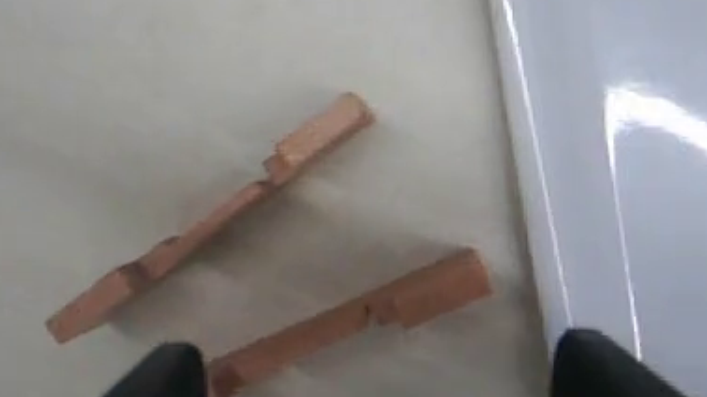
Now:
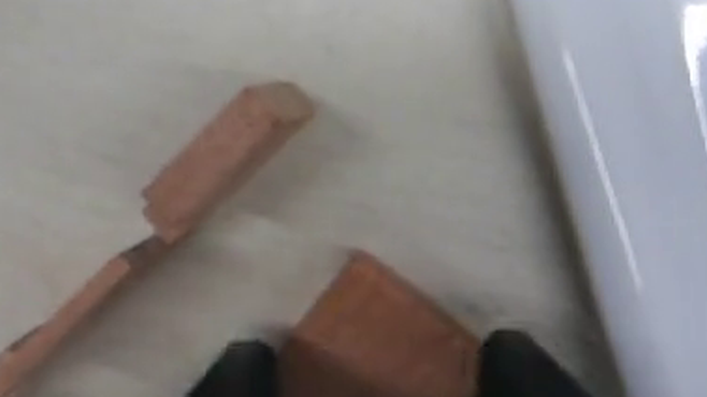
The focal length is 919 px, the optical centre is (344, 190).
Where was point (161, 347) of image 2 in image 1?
[252, 259]
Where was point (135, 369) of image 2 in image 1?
[232, 272]
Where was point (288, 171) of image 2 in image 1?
[350, 154]
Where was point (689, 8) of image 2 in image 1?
[608, 89]
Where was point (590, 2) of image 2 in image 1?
[548, 71]
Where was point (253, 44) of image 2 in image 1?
[338, 71]
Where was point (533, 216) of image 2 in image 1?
[501, 200]
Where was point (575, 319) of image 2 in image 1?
[520, 268]
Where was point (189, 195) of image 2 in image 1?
[300, 152]
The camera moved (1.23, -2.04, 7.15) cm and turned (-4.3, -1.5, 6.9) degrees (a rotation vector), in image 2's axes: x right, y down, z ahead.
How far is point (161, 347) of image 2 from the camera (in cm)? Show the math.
Same point in image 1: (252, 259)
Lens distortion: small
Corrected for the turn = (252, 259) rotated by (4.3, 1.5, -6.9) degrees = (281, 199)
Parallax in y = 199 - 347 = -148 px
Pixels from centre = 199 - 190 = 9 px
Depth = (focal length * move down - pixels from centre * move ahead) / parallax = (919 * (-2.04) - 9 * 7.15) / (-148) = (-1874.76 - 64.35) / (-148) = -1939.11 / (-148) = 13.1 cm
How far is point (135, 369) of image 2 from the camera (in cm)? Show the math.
Same point in image 1: (232, 272)
Lens distortion: small
Corrected for the turn = (232, 272) rotated by (4.3, 1.5, -6.9) degrees = (263, 214)
Parallax in y = 214 - 369 = -155 px
Pixels from centre = 214 - 190 = 24 px
Depth = (focal length * move down - pixels from centre * move ahead) / parallax = (919 * (-2.04) - 24 * 7.15) / (-155) = (-1874.76 - 171.6) / (-155) = -2046.36 / (-155) = 13.2 cm
